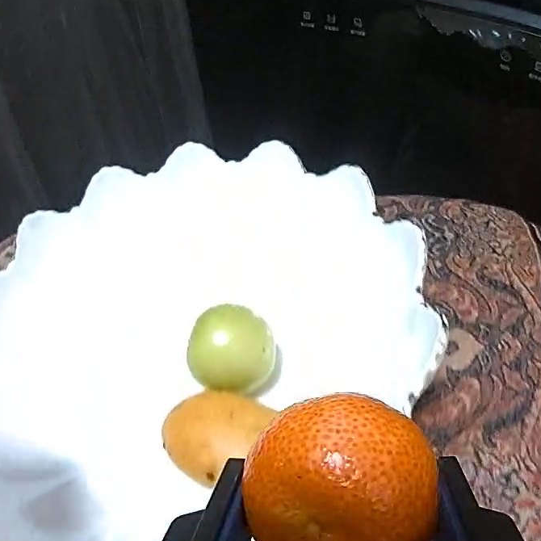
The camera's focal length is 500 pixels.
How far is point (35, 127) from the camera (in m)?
0.42
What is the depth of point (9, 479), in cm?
21.6
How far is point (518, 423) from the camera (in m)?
0.26
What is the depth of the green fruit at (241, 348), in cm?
25.9
